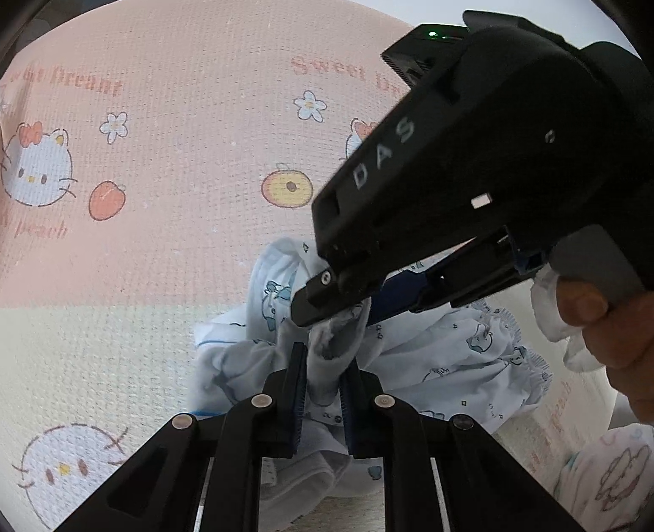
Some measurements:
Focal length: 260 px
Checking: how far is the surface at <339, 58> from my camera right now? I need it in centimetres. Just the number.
35.5
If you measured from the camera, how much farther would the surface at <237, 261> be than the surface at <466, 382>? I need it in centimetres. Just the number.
10.8
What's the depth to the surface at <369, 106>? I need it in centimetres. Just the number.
41.1
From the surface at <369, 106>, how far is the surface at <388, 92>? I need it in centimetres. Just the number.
6.5
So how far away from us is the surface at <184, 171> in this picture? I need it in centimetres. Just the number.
30.2
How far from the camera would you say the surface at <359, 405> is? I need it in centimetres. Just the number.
7.8
